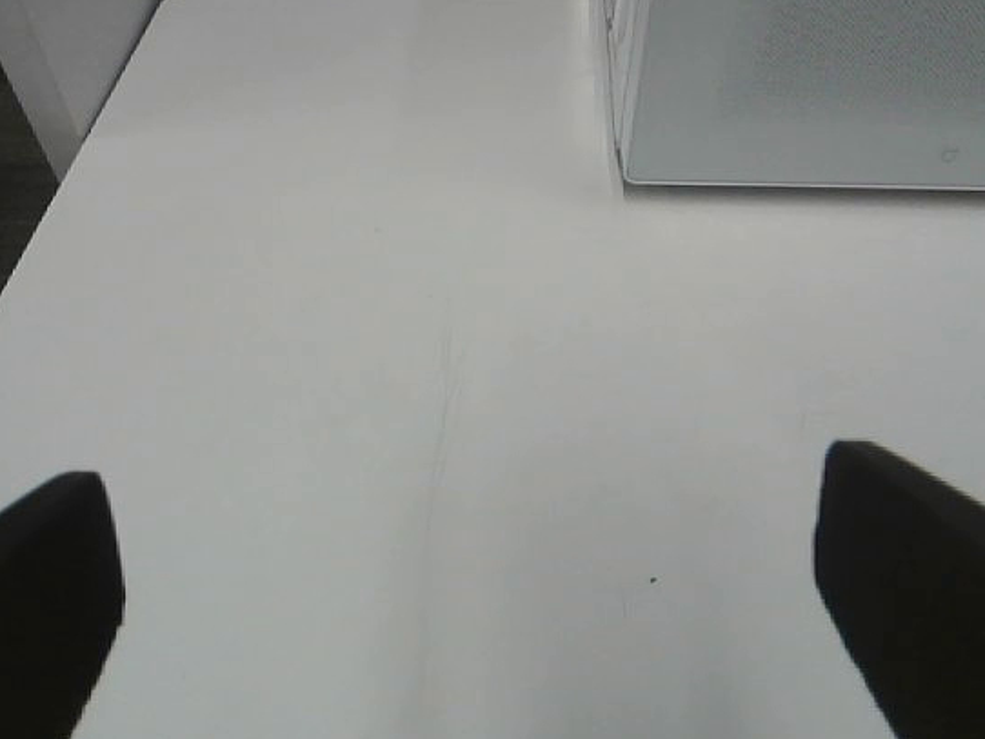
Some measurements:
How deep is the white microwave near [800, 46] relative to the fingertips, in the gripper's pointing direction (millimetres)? 364 mm
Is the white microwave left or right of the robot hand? right
